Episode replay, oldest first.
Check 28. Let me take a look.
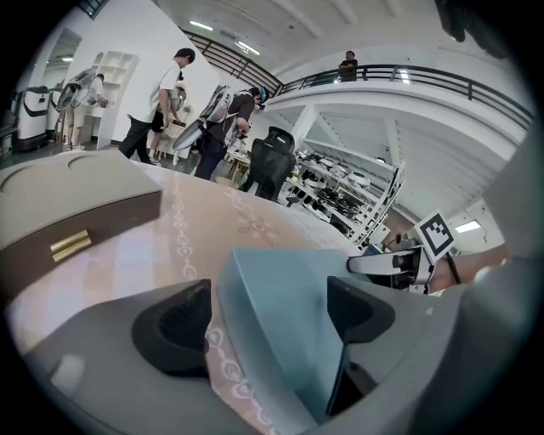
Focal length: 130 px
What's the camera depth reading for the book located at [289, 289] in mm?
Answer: 105
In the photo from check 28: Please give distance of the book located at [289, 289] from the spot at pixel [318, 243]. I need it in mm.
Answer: 306
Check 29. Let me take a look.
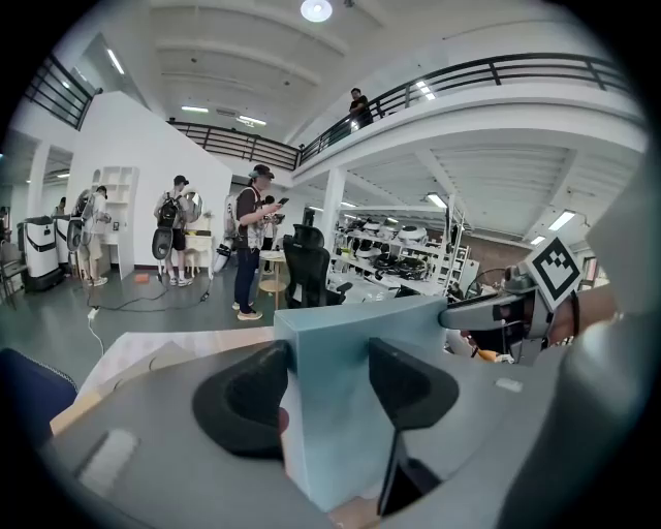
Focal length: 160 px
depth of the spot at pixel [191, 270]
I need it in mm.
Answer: 2218
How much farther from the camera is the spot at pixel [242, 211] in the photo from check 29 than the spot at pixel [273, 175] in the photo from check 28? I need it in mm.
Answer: 300
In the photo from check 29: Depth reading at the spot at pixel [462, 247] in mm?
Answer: 5004
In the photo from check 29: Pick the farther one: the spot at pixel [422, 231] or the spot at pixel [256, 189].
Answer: spot at pixel [422, 231]
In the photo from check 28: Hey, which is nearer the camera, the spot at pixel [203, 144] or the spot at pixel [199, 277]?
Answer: spot at pixel [199, 277]
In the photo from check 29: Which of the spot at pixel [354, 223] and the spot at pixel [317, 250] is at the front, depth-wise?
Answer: spot at pixel [317, 250]
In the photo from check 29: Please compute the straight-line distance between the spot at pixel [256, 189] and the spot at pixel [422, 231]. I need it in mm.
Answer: 1966
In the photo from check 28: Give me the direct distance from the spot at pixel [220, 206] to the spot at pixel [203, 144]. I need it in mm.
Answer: 1371
